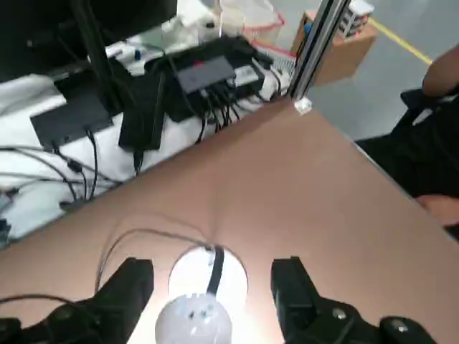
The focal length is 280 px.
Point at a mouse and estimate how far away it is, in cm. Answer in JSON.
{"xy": [191, 319], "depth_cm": 17.5}
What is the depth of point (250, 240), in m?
0.551
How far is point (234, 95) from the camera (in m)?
0.684
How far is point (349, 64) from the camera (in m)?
1.887
